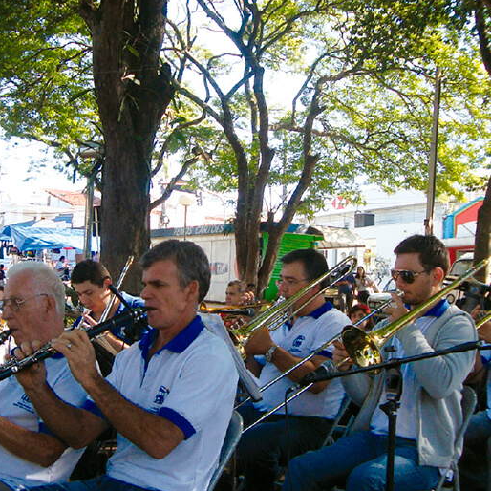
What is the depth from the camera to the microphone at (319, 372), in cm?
240.3
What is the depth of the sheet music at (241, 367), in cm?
249.4
